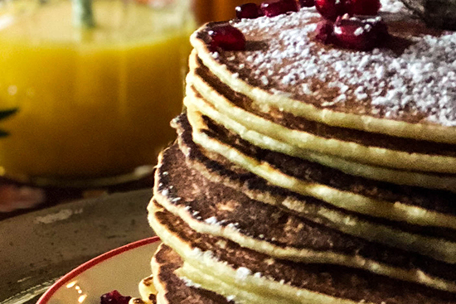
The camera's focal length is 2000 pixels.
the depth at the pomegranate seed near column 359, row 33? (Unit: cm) Around 52.3 centimeters.
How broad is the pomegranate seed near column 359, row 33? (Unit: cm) That'd be about 0.8 centimeters.
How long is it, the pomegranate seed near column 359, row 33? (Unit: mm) Approximately 14 millimeters.
